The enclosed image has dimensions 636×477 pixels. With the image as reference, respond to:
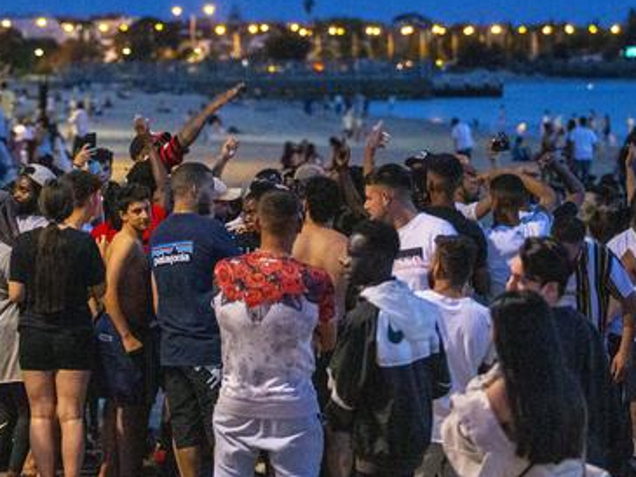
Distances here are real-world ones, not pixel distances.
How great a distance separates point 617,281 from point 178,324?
245 cm

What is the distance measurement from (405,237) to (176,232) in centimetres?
122

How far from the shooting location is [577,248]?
851 centimetres

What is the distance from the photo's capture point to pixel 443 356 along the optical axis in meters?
6.77

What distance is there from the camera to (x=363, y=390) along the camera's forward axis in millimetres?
6587

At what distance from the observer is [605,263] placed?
8942 mm

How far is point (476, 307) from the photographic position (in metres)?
7.05

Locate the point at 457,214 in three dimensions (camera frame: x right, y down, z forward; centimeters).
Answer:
(73, -12, 843)

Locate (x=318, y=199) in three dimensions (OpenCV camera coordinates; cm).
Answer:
(0, -20, 826)

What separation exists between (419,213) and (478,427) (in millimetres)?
3269

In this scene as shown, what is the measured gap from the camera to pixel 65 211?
8704 mm

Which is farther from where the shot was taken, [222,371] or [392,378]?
[222,371]

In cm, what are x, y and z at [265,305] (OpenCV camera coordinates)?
(-23, 30, 705)

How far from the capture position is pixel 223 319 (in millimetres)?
7174

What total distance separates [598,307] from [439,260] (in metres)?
2.21

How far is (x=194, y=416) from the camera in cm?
859

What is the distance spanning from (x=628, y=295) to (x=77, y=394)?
3.12m

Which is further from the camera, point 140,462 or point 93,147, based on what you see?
point 93,147

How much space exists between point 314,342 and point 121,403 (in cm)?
204

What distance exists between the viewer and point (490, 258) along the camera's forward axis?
9113mm

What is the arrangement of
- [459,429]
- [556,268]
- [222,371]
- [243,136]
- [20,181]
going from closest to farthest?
1. [459,429]
2. [556,268]
3. [222,371]
4. [20,181]
5. [243,136]

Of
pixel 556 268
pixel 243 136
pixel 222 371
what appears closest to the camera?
pixel 556 268

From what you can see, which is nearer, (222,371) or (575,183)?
(222,371)
